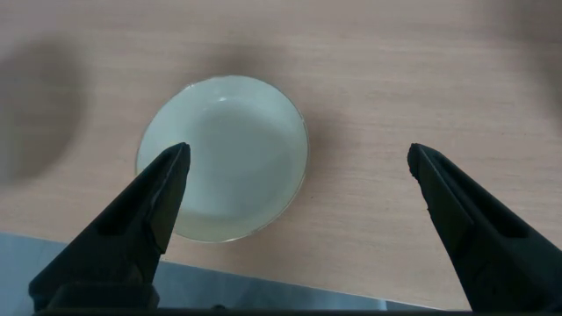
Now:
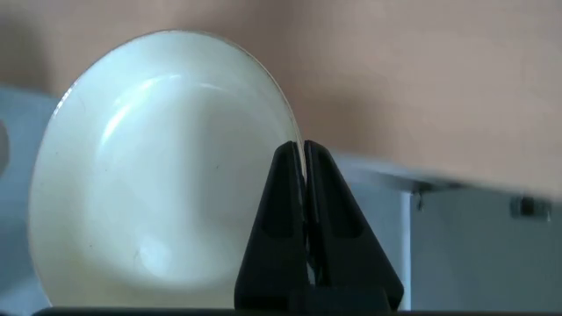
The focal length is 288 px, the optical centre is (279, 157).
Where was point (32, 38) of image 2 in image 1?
[20, 176]
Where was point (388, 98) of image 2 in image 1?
[360, 232]
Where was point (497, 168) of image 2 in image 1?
[458, 294]
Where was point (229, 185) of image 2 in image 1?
out of view
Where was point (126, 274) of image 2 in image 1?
out of view
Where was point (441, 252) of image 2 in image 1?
out of view
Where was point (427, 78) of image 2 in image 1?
[389, 213]
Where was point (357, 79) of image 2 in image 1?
[332, 215]
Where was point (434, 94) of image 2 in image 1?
[397, 227]
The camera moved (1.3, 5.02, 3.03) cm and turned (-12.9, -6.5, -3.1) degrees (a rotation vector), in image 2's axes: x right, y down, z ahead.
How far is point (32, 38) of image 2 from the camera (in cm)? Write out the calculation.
In image 1: (20, 176)
Lens distortion: small
With the camera's turn undone = (20, 176) rotated by (12.9, 6.5, 3.1) degrees = (72, 100)
Disparity in y = 100 - 38 = 62 px
Pixels from centre = 100 - 157 = -57 px
Depth = (focal length * move down - pixels from centre * move ahead) / disparity = (288 * 5.02 - (-57) * 3.03) / 62 = (1445.76 - (-172.71)) / 62 = 1618.47 / 62 = 26.1 cm
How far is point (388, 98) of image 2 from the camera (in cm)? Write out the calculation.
In image 1: (360, 232)
Lens distortion: small
With the camera's turn undone = (360, 232) rotated by (12.9, 6.5, 3.1) degrees = (391, 172)
Disparity in y = 172 - 98 = 74 px
Pixels from centre = 172 - 157 = 15 px
Depth = (focal length * move down - pixels from centre * move ahead) / disparity = (288 * 5.02 - 15 * 3.03) / 74 = (1445.76 - 45.45) / 74 = 1400.31 / 74 = 18.9 cm
